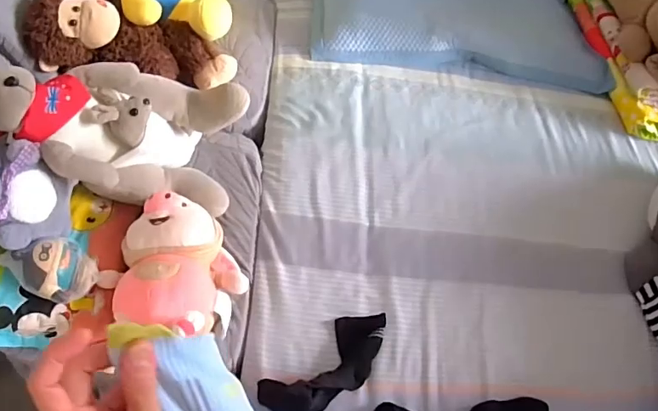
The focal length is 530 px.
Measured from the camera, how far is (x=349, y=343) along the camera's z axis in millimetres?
693

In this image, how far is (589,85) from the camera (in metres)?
1.060

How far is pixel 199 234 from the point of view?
65.6 centimetres

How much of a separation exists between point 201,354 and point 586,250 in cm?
75.8

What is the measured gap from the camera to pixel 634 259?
2.708 ft

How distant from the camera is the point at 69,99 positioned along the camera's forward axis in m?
0.581

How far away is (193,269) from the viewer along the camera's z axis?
62.7cm

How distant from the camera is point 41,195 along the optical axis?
1.916ft

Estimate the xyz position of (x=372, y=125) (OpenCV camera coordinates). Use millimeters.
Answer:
(79, -142, 924)

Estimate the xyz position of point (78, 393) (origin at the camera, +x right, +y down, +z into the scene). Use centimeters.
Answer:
(-14.4, 10.8, 26.6)

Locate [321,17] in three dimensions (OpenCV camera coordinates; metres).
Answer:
(-0.003, -0.392, 1.040)

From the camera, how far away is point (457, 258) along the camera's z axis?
808 mm

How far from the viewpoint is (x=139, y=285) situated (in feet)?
1.967

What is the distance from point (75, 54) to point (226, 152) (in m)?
0.307
